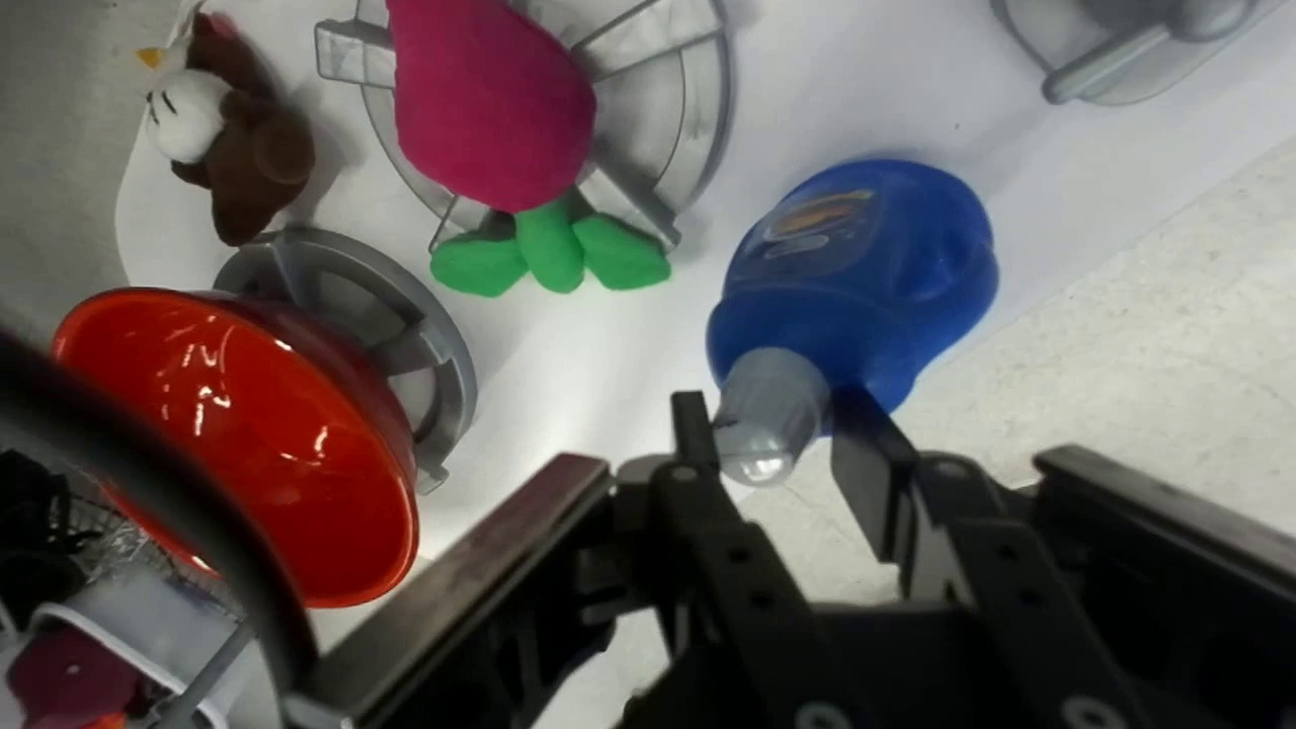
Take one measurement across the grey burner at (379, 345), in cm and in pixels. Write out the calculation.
Physical span ≈ 12.0 cm
Opposite edges: (265, 234), (466, 430)
Span in the image = √((466 − 265)² + (430 − 234)²) = 281 px
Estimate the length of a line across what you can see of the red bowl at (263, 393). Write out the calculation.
Physical span ≈ 13.7 cm
Opposite edges: (140, 288), (413, 555)
Span in the image = √((413 − 140)² + (555 − 288)²) = 382 px
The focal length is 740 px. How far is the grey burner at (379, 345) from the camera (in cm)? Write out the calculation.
Depth = focal length × physical span / span in the image = 740 × 12.0 / 281 = 31.6 cm
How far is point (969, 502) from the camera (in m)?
0.115
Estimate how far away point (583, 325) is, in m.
0.321
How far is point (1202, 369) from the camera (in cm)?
75.7
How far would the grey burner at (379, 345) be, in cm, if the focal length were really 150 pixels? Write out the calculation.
Depth = focal length × physical span / span in the image = 150 × 12.0 / 281 = 6.4 cm
